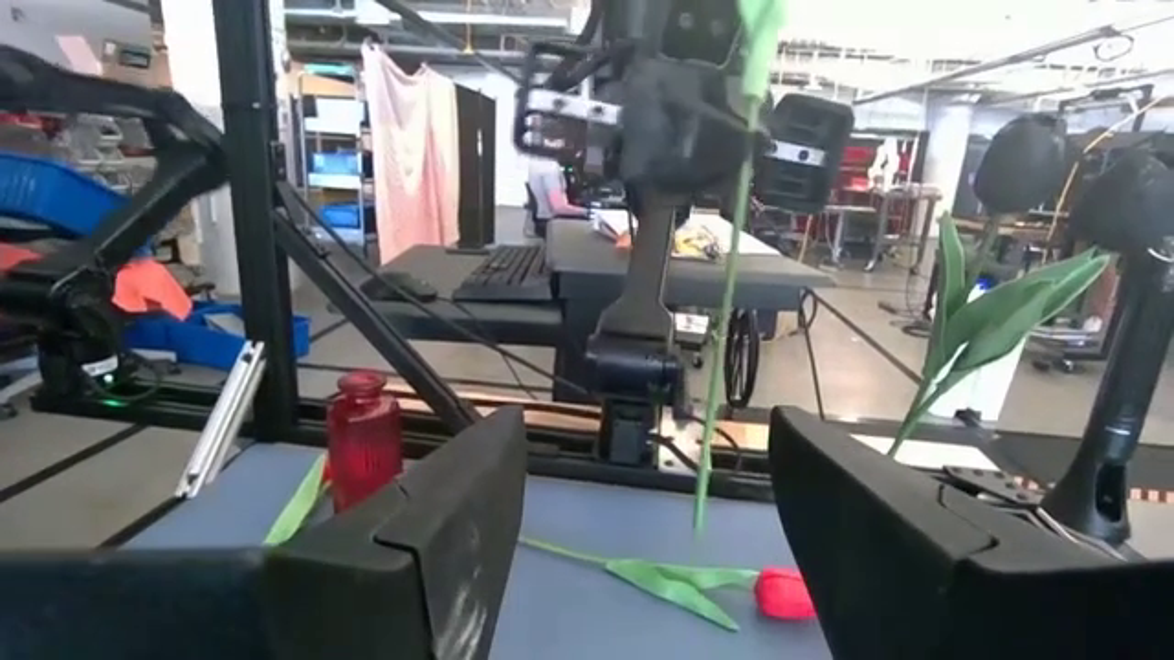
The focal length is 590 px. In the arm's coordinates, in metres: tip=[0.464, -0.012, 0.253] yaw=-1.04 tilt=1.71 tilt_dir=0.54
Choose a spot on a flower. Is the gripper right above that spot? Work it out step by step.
Flower: at (780, 589)
Going straight down, the gripper lands: below the picture
Offset right in the picture ≈ 0.133 m
Offset up in the picture ≈ 0.264 m
Picture right, in the arm's axes = (cos(yaw), sin(yaw)) = (cos(-1.04), sin(-1.04)) = (0.506, -0.862)
Picture up, in the arm's axes = (-sin(yaw), cos(yaw)) = (0.862, 0.506)
Move = offset right · picture right + offset up · picture up = 0.133 · (0.506, -0.862) + 0.264 · (0.862, 0.506) = (0.295, 0.019) m
New position = tip + move = (0.464, -0.012) + (0.295, 0.019) = (0.759, 0.007) m
Distance to move = √(0.295² + 0.019²) = 0.296 m
Lined up (within 0.02 m)? 0.296 ≥ 0.02, so no
